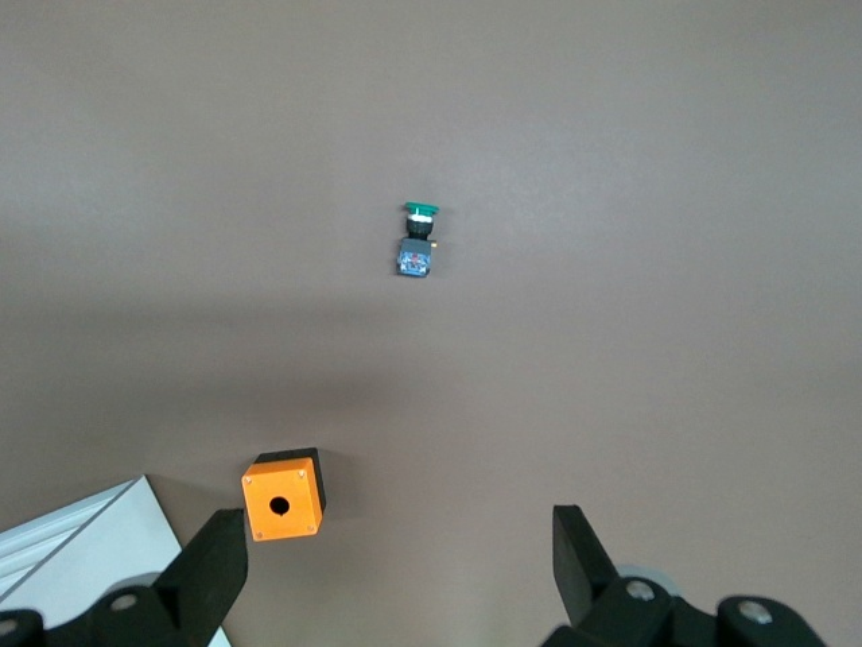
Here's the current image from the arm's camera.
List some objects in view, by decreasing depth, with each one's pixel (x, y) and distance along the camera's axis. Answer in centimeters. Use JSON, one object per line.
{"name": "orange black box", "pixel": [284, 496], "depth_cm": 56.8}
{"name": "small blue toy figure", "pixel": [414, 259], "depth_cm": 56.5}
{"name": "white panel", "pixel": [125, 537], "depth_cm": 54.9}

